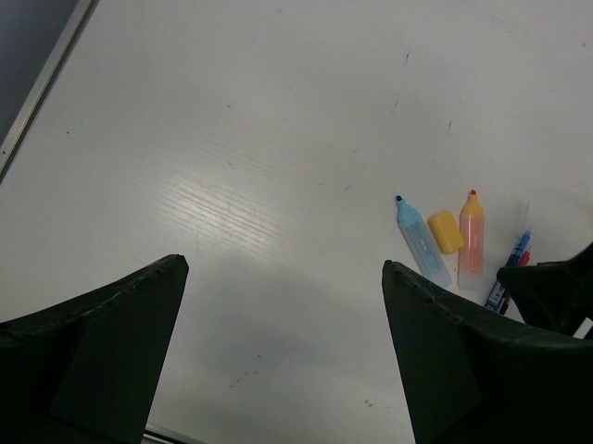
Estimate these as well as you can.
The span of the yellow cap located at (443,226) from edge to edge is 2.5 cm.
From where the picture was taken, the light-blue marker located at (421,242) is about 36.0 cm away.
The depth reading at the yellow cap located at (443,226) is 36.1 cm.
